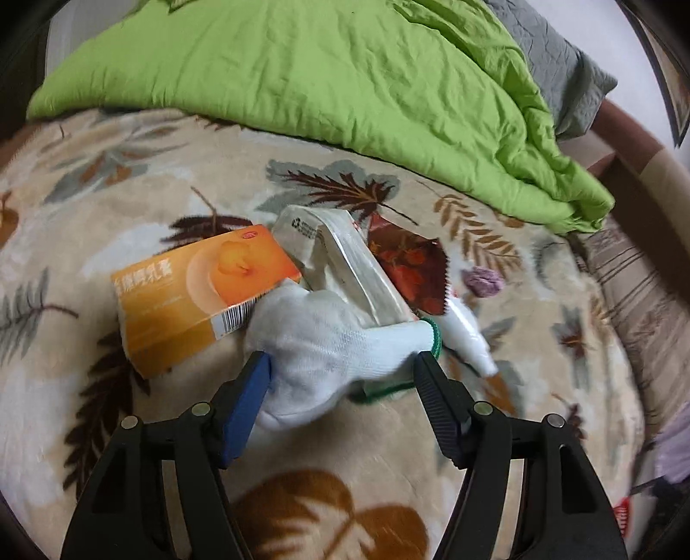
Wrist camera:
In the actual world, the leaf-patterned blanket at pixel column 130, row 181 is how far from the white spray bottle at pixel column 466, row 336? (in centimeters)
28.6 centimeters
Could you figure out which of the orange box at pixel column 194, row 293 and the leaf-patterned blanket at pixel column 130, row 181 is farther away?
the leaf-patterned blanket
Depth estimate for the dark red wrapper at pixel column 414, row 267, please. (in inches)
5.7 inches
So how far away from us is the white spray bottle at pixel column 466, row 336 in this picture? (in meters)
0.169 meters
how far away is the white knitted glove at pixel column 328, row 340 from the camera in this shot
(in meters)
0.104 meters
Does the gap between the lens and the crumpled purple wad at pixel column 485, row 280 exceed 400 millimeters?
no
